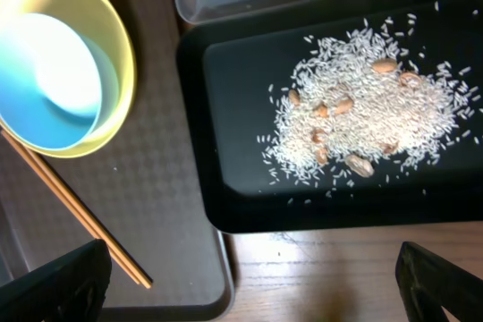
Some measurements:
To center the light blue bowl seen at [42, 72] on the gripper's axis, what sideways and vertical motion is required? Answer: To aim the arm at the light blue bowl, jog it 22.4cm left and 2.9cm up.
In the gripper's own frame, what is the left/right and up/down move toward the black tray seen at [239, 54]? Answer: The alignment correction needed for the black tray seen at [239, 54] in the gripper's own frame is 1.1cm left and 4.8cm up.
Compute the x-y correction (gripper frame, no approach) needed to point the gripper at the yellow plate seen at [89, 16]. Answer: To center the yellow plate seen at [89, 16] on the tool axis, the gripper moves 15.9cm left and 8.2cm up.
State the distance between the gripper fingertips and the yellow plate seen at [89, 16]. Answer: Right now, the yellow plate is 30.2cm from the gripper tips.
